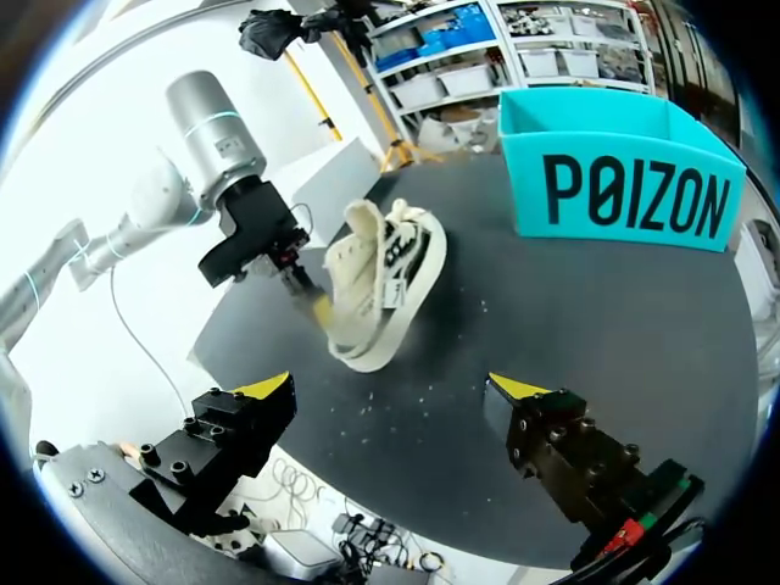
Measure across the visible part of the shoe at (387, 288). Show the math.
Real span ≈ 13.6 cm
Edge pixels: (325, 260), (421, 304)
Span in the image = sqrt((421 - 325)^2 + (304 - 260)^2) = 106 px
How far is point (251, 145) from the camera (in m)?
0.218
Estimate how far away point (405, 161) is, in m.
2.220
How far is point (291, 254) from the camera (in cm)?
25.2
